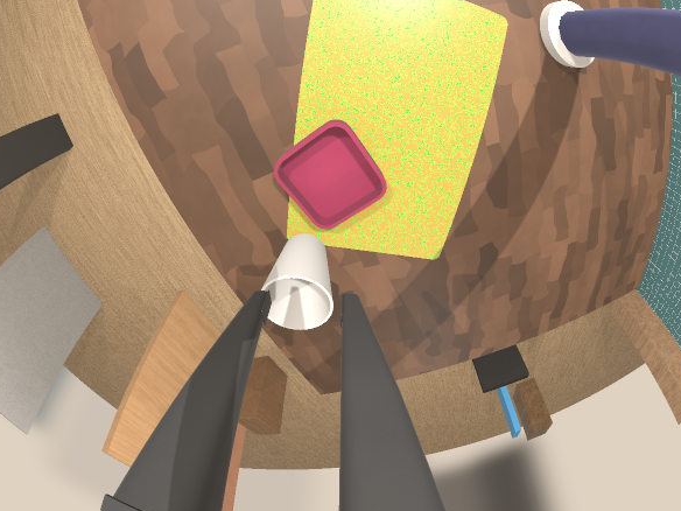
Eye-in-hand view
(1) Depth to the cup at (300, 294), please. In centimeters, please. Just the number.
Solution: 37.0
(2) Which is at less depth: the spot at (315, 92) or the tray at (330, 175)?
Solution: spot at (315, 92)
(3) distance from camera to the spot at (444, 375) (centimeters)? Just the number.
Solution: 208.4
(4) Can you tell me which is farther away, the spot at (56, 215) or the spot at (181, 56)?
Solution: spot at (56, 215)
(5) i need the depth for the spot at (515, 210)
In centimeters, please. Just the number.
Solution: 35.3
